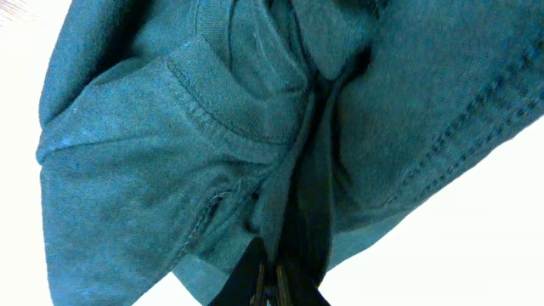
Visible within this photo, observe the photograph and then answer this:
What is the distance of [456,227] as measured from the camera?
6.52 inches

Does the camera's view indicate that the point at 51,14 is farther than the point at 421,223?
Yes

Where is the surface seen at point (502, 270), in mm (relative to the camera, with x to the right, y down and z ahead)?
(139, 71, 163)

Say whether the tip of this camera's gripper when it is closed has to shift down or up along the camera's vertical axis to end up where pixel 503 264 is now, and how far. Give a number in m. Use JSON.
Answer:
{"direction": "down", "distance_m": 0.033}

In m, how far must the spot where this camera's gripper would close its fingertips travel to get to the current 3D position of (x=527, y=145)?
0.164

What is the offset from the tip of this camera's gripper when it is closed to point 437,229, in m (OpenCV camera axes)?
(0.103, 0.012, 0.073)

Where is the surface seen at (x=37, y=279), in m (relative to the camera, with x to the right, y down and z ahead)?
(-0.186, 0.102, 0.220)

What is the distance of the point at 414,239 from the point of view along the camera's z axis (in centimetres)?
17.0

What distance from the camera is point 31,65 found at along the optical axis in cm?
20.5

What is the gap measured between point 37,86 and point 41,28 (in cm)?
4.2

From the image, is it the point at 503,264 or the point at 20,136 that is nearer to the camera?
the point at 503,264

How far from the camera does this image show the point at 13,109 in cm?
21.1

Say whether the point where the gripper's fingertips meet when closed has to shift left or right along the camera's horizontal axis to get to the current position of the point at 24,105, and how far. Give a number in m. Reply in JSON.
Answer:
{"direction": "left", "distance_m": 0.188}

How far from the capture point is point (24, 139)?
21.2 cm

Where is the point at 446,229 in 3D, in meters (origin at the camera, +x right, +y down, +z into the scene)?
(0.108, 0.047, 0.167)

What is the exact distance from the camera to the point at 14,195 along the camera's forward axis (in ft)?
0.713

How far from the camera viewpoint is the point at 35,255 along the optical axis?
218 millimetres

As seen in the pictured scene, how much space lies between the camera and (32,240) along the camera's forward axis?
8.57 inches

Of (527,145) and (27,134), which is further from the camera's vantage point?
(27,134)

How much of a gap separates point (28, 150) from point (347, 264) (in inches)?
9.88

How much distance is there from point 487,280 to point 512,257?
0.020m

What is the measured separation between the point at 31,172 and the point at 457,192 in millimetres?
302

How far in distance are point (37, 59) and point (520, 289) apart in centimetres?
35.7

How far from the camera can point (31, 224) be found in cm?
21.7

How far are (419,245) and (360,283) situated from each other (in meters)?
0.044
